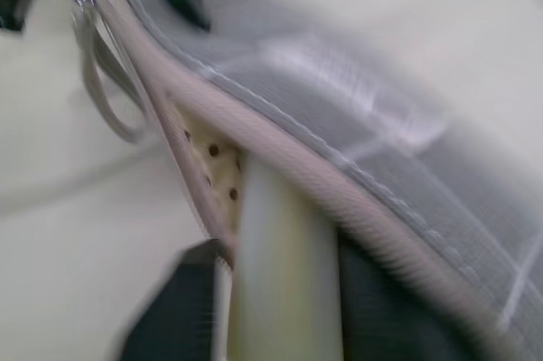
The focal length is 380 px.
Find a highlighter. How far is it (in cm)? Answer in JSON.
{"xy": [283, 295], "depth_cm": 7.5}
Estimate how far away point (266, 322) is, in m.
0.075
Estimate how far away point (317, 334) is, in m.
0.072
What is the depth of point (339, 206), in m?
0.075
